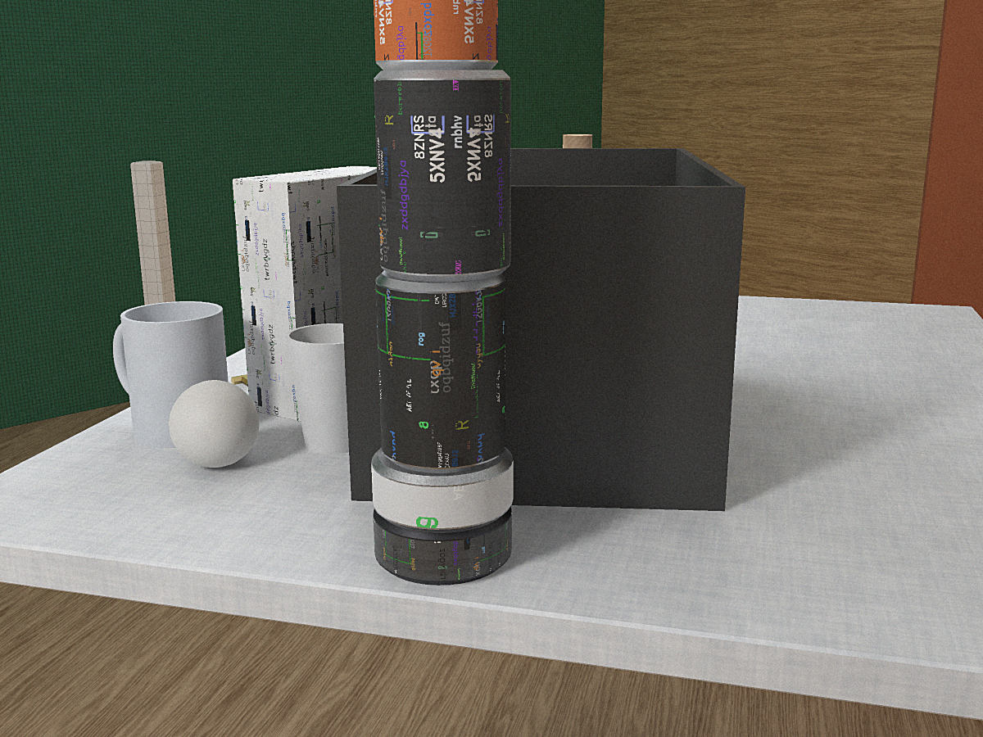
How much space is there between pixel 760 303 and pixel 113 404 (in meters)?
2.744

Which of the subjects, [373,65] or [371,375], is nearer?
[371,375]

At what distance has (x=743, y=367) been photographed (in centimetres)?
103.5

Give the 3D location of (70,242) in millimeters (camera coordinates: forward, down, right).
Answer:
(3288, -411, -1376)

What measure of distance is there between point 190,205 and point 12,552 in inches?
120.71

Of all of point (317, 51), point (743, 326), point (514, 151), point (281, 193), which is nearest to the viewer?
point (281, 193)

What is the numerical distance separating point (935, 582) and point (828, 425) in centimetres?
28.1

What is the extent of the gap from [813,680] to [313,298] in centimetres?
51.6

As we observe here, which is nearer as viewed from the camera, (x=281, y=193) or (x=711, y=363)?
(x=711, y=363)

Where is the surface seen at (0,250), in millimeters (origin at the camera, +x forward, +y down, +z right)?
(3148, -371, -1538)

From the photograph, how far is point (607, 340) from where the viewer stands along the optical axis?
0.663 meters

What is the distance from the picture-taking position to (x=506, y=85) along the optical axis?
21.05 inches

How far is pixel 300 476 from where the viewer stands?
755mm

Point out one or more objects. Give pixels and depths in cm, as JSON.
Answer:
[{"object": "can", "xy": [441, 495], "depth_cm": 56.7}, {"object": "mug", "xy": [166, 360], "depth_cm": 79.4}]

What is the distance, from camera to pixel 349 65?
12.640 feet

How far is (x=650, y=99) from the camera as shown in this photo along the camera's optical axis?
15.122 feet

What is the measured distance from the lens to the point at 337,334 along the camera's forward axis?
0.829 m

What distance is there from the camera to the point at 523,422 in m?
0.683
